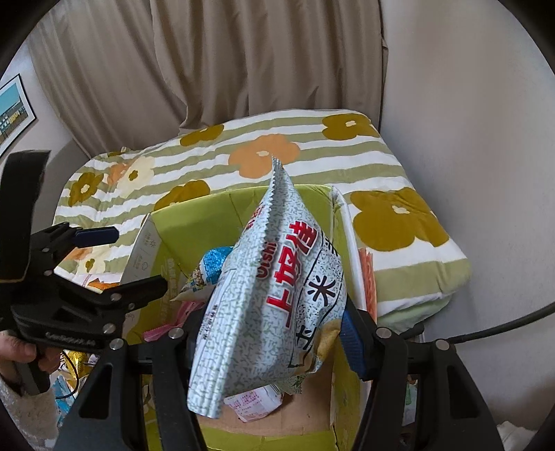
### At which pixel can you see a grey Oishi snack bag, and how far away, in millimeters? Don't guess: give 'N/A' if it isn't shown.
<277, 295>, 78 mm

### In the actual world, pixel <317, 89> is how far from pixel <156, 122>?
1041 mm

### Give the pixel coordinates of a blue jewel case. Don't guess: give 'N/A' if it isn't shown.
N/A

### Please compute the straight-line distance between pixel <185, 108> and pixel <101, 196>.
726 mm

